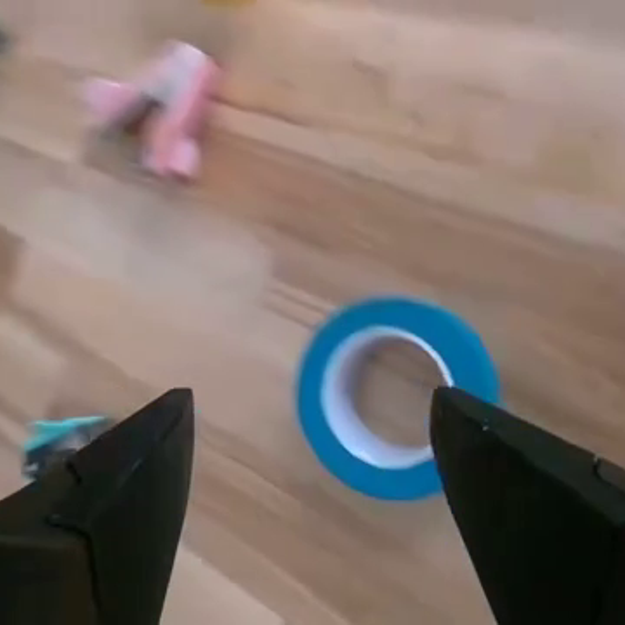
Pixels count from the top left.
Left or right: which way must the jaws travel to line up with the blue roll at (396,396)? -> right
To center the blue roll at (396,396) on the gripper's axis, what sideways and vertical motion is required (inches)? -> right 1.3; down 1.5
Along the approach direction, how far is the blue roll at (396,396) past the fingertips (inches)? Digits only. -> 2.9
